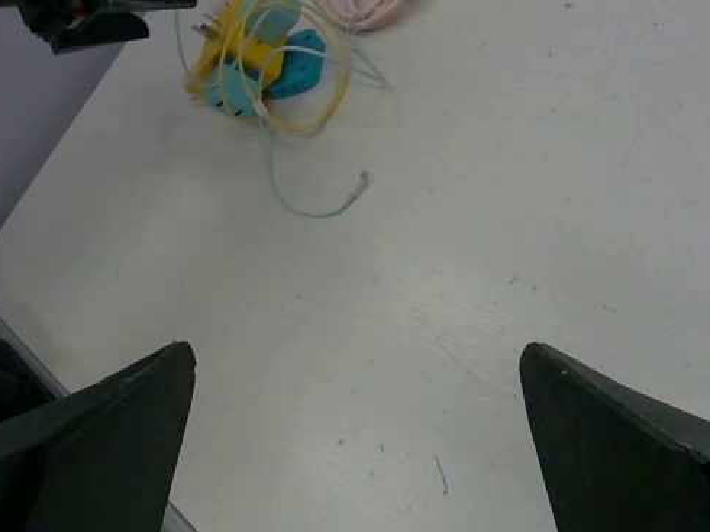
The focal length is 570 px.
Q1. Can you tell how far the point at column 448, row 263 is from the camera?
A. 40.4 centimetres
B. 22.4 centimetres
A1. A.

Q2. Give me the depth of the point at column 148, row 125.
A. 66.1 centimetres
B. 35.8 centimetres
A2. A.

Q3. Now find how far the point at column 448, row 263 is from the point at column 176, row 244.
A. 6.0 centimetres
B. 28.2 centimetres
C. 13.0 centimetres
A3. B.

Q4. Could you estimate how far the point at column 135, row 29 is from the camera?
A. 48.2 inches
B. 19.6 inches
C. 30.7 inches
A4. B.

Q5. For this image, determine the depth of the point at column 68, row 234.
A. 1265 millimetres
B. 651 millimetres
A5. B.

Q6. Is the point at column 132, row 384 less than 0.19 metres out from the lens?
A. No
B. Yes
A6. B.

